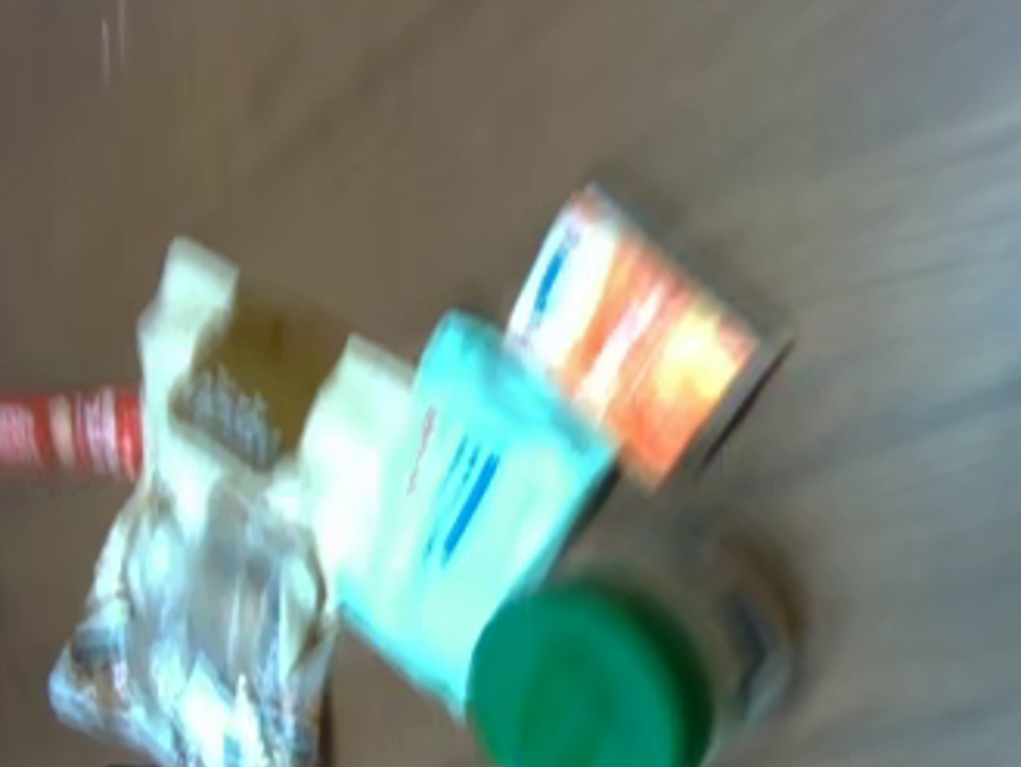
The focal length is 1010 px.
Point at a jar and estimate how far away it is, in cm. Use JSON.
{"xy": [631, 672], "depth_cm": 25.2}
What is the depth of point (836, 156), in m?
0.287
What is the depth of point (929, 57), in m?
0.270
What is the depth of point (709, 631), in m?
0.270
